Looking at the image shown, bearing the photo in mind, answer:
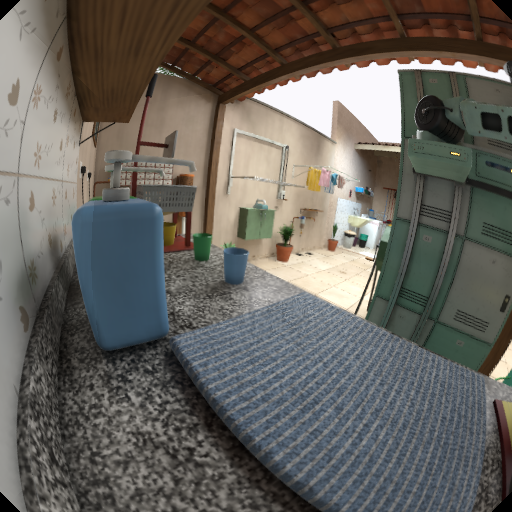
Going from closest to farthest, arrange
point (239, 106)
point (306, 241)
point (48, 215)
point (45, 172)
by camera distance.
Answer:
point (45, 172) → point (48, 215) → point (239, 106) → point (306, 241)

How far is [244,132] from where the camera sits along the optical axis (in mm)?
2617

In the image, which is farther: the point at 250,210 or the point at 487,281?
the point at 250,210

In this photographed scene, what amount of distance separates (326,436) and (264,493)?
8.8cm

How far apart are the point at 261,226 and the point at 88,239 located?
297.6 centimetres

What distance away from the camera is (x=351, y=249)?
5.26 metres

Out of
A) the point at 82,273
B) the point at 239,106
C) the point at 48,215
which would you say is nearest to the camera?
the point at 82,273

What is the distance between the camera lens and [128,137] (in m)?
1.73

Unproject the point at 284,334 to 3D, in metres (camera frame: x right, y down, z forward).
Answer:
(0.047, 0.130, 0.329)

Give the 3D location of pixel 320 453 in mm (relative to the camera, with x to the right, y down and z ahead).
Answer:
(63, 192, 133)

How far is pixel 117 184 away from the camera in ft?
0.82

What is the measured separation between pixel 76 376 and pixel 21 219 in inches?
9.19

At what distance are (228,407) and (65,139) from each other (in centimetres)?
71.1

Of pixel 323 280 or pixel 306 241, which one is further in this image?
pixel 306 241

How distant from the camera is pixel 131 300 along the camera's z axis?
0.819 feet

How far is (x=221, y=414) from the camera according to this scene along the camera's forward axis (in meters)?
0.18

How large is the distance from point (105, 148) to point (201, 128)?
119.9 centimetres

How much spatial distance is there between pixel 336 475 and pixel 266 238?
11.476 feet

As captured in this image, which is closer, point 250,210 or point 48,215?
point 48,215

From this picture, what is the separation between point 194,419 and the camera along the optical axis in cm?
18.3

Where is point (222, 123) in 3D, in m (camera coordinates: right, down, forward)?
(-0.428, -1.691, 2.287)

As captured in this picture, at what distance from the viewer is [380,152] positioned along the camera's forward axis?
557.3cm

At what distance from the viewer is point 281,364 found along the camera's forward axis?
26.1 cm
